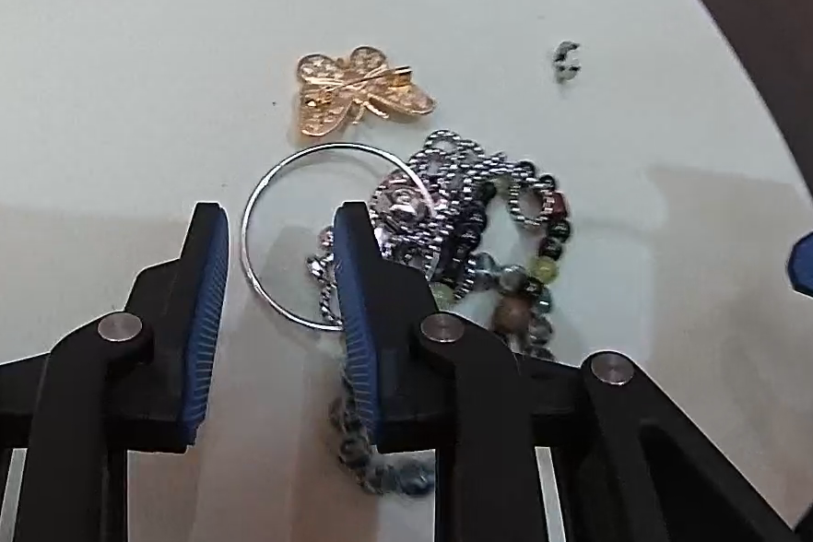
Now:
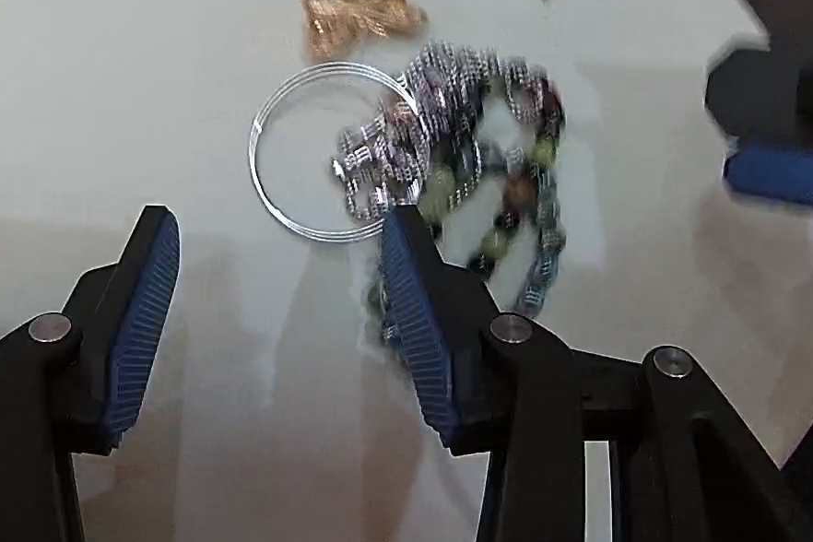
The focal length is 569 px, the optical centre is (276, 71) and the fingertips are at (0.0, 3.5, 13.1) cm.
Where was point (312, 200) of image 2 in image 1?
[290, 288]
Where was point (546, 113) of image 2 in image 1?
[551, 226]
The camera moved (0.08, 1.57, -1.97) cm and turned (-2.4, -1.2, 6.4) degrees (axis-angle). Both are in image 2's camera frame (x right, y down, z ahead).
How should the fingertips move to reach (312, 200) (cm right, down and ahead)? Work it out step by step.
In image 1: (290, 288)
Lens distortion: too large to triangulate
Depth by eye ≈ 15.5 cm
Right of the camera = (x - centre x) · depth / focal length = (312 - 276) · 15.5 / 569 = 1.0 cm
Down from the camera = (y - centre y) · depth / focal length = (200 - 71) · 15.5 / 569 = 3.5 cm
From the fingertips = (right, down, depth) - fingertips = (1.0, 3.5, 15.5) - (0.0, 3.5, 13.1) = (1.0, 0.0, 2.4) cm
Between the fingers? no
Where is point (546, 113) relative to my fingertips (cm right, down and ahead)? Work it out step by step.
In image 1: (551, 226)
Lens distortion: too large to triangulate
Depth by eye ≈ 16.5 cm
Right of the camera ≈ 8.5 cm
Down from the camera ≈ 1.3 cm
From the fingertips = (right, down, depth) - fingertips = (8.5, 1.3, 16.5) - (0.0, 3.5, 13.1) = (8.5, -2.2, 3.4) cm
Between the fingers? no
